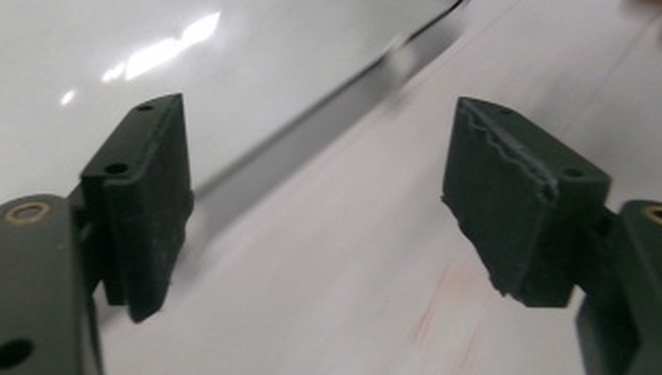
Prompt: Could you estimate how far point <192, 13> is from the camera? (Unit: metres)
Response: around 0.344 m

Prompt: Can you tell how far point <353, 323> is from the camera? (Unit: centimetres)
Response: around 21.3 cm

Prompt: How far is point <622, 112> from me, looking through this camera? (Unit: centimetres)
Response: around 33.6 cm

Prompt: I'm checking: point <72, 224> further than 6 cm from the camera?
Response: yep

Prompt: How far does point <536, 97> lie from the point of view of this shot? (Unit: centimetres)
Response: around 33.4 cm

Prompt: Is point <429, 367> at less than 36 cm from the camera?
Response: yep

